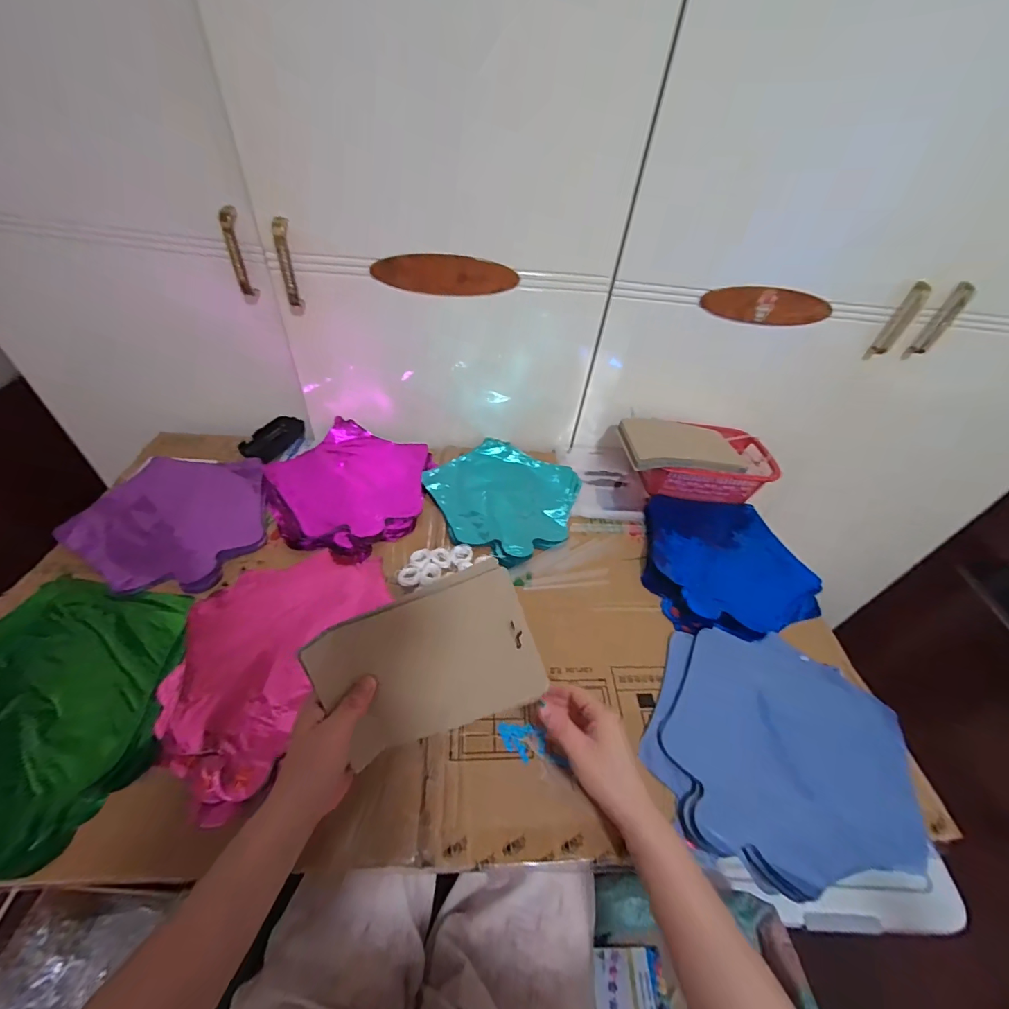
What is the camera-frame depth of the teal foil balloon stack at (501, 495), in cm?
66.2
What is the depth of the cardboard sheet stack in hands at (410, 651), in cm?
35.6
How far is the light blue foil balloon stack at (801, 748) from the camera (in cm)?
45.0
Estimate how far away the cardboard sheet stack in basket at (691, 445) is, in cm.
69.2
